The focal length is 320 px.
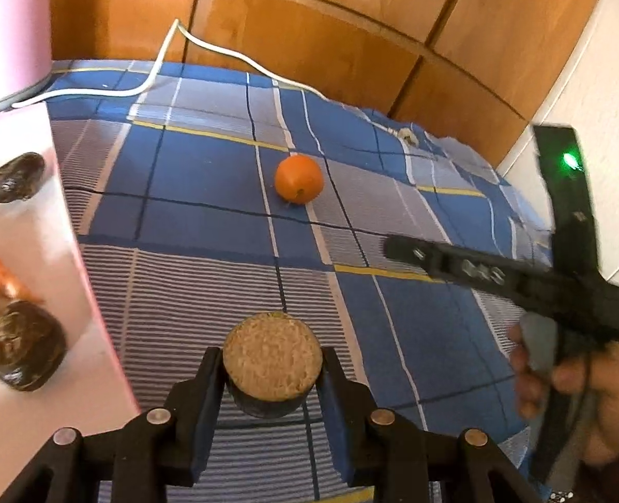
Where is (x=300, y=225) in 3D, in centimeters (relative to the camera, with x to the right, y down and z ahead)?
(-0.7, -2.1, 25.5)

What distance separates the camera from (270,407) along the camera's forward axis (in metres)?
0.09

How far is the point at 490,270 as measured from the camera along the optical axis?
14.3 cm

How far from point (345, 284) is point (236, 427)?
0.13 meters

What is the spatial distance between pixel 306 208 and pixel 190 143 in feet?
0.41

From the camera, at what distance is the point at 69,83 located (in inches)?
10.74

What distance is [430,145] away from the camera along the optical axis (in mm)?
556

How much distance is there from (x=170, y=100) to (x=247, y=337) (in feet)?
1.06

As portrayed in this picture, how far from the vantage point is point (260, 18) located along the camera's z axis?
39.0 centimetres

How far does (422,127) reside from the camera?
1.996 ft

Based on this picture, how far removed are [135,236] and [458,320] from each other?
0.870ft

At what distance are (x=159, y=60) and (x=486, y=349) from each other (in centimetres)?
44.2

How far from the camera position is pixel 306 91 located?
44.8 cm

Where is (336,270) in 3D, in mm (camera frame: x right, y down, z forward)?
(20, 14, 236)

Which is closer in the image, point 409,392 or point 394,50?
point 409,392

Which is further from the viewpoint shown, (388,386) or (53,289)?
(388,386)

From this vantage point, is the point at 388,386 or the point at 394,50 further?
the point at 394,50

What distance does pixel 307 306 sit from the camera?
0.660 feet

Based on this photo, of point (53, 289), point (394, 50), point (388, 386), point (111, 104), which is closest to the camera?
point (53, 289)

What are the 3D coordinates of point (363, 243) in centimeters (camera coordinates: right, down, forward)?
(4.7, -0.7, 27.3)

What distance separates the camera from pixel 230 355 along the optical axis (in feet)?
0.32

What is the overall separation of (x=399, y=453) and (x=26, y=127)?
13.49 inches

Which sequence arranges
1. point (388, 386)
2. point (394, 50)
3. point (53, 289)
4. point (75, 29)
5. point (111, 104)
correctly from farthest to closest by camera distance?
point (394, 50)
point (75, 29)
point (111, 104)
point (388, 386)
point (53, 289)
